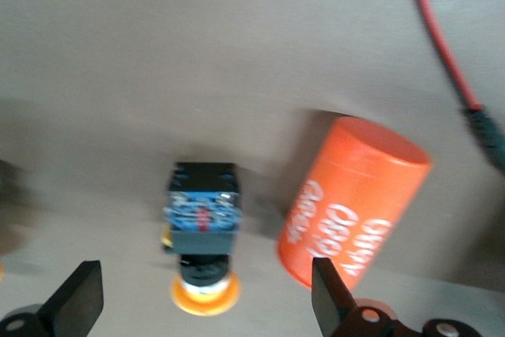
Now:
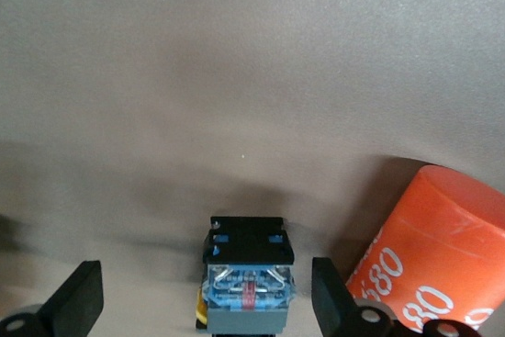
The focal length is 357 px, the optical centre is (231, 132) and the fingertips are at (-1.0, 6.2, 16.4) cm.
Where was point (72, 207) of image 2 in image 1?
[64, 157]
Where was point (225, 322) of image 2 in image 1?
[186, 243]
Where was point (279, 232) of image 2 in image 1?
[229, 172]
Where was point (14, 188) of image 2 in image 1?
[16, 139]
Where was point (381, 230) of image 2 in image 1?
[311, 170]
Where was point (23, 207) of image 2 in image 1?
[24, 156]
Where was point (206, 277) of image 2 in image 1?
[168, 204]
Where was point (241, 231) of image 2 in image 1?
[198, 171]
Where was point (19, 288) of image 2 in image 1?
[22, 227]
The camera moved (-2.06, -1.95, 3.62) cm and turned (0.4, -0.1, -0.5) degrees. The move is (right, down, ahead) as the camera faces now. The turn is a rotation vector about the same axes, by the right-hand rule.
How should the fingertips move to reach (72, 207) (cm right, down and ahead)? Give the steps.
Same point in image 1: (64, 157)
Lens distortion: small
Without the rotation = (64, 157) rotated by (-0.4, 0.1, 0.5) degrees = (64, 158)
Parallax in y = 158 - 207 = -49 px
Pixels from centre = 158 - 132 = 26 px
Depth = (focal length * move down - pixels from centre * move ahead) / parallax = (357 * (-1.95) - 26 * 3.62) / (-49) = (-696.15 - 94.12) / (-49) = -790.27 / (-49) = 16.1 cm
Right of the camera = (x - centre x) * depth / focal length = (72 - 231) * 16.1 / 357 = -7.2 cm
Down from the camera = (y - centre y) * depth / focal length = (207 - 132) * 16.1 / 357 = 3.4 cm
From the fingertips = (right, down, depth) - fingertips = (-7.2, 3.4, 16.1) - (-1.0, 6.2, 16.4) = (-6.2, -2.8, -0.3) cm
If I closed now, would that point be between the fingertips? no
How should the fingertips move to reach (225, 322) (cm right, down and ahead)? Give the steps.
Same point in image 1: (186, 243)
Lens distortion: small
Without the rotation = (186, 243) rotated by (-0.4, 0.1, 0.5) degrees = (186, 245)
Parallax in y = 245 - 322 = -77 px
Pixels from centre = 245 - 132 = 113 px
Depth = (focal length * move down - pixels from centre * move ahead) / parallax = (357 * (-1.95) - 113 * 3.62) / (-77) = (-696.15 - 409.06) / (-77) = -1105.21 / (-77) = 14.4 cm
Right of the camera = (x - centre x) * depth / focal length = (225 - 231) * 14.4 / 357 = -0.2 cm
Down from the camera = (y - centre y) * depth / focal length = (322 - 132) * 14.4 / 357 = 7.7 cm
From the fingertips = (right, down, depth) - fingertips = (-0.2, 7.7, 14.4) - (-1.0, 6.2, 16.4) = (0.8, 1.5, -2.0) cm
If I closed now, would that point be between the fingertips? maybe
